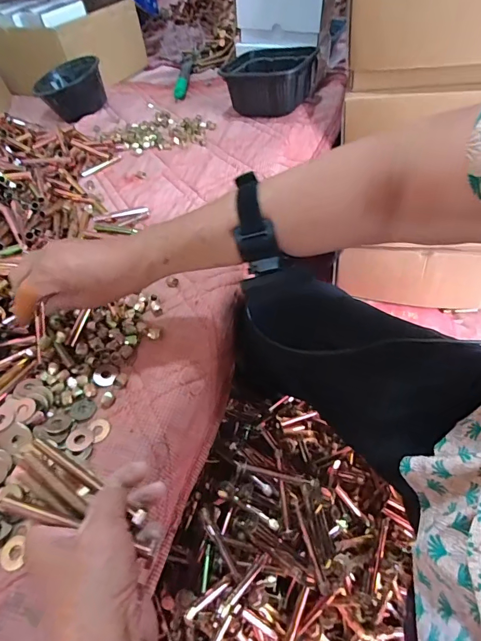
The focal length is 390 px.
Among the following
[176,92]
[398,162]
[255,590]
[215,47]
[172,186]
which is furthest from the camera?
[215,47]

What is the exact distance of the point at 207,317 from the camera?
0.460 metres

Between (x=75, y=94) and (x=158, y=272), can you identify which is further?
(x=75, y=94)

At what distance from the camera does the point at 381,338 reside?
0.422 metres

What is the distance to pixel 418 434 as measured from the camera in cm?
39.6

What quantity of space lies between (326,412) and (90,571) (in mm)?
340

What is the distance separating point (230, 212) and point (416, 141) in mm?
155

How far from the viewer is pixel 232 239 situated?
34.5 cm

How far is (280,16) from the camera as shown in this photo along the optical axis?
0.747 m

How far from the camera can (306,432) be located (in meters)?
0.675

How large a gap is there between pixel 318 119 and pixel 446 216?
576 mm

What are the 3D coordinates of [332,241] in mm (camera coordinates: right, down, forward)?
(80, -69, 341)

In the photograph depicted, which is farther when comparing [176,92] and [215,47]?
[215,47]

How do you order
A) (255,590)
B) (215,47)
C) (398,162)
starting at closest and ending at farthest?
(398,162), (255,590), (215,47)

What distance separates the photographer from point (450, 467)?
309mm

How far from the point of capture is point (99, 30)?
0.897m

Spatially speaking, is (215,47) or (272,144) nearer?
(272,144)

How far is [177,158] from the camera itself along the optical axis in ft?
2.309

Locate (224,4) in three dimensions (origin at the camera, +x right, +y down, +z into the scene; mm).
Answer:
(-54, -1046, 1286)

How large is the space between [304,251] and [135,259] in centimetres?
15.4

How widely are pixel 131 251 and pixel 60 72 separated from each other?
2.577 ft

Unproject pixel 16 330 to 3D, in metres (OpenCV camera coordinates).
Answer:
(-0.255, 0.012, 0.442)

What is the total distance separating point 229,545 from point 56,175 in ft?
2.158
